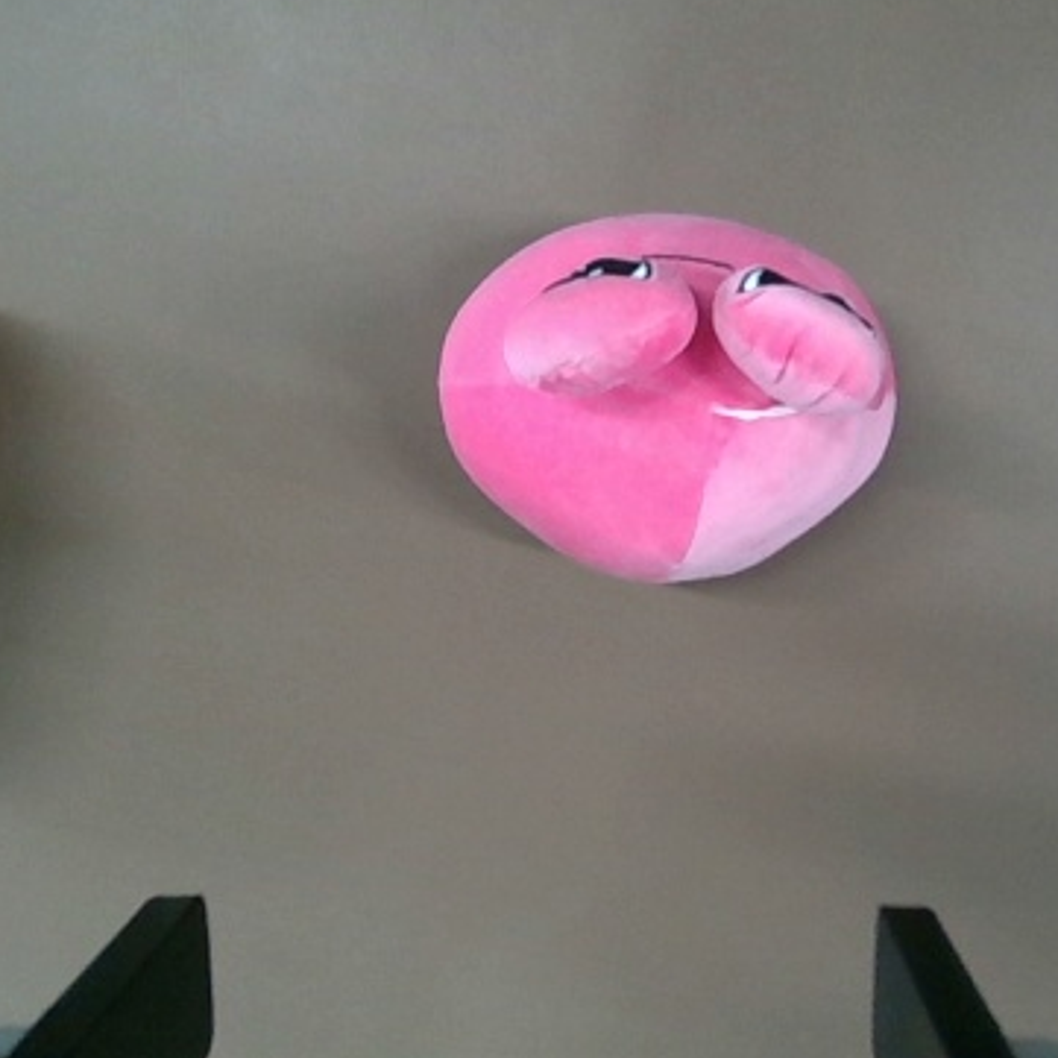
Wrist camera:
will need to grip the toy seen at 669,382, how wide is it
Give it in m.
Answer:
0.158 metres
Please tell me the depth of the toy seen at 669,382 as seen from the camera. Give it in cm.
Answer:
38.5 centimetres
